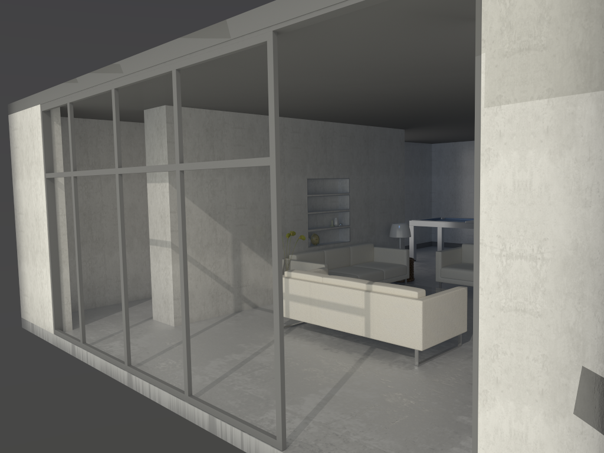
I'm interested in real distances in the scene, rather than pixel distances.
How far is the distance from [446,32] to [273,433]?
2733mm

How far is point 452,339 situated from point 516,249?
3.50m

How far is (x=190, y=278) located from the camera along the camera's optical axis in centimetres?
612

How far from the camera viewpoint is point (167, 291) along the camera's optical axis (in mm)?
6040

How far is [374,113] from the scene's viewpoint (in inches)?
269

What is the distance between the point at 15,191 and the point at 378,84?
4581 mm

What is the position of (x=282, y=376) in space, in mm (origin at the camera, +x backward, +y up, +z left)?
(-3133, -899, 115)

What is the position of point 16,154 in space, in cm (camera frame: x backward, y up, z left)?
(-625, 86, 341)

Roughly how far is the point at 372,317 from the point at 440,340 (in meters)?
0.63

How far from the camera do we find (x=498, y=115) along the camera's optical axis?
206 centimetres

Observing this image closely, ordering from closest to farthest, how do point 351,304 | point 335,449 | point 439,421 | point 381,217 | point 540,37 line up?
point 540,37
point 335,449
point 439,421
point 351,304
point 381,217

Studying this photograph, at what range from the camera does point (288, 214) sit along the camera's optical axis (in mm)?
7191

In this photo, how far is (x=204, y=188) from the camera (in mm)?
6201

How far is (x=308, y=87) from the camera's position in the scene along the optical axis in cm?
488

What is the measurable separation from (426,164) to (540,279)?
10.9 m

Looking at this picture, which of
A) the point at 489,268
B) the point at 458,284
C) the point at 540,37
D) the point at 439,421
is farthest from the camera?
the point at 458,284

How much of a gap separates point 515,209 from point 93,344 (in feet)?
15.2

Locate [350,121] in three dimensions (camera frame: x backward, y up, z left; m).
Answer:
(-7.72, 1.54, -0.71)

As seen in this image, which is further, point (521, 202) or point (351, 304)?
point (351, 304)

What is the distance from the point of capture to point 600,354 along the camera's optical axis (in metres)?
1.86

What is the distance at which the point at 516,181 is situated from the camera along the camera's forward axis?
2027mm

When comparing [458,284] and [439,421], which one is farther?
[458,284]

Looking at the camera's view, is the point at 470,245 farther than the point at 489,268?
Yes
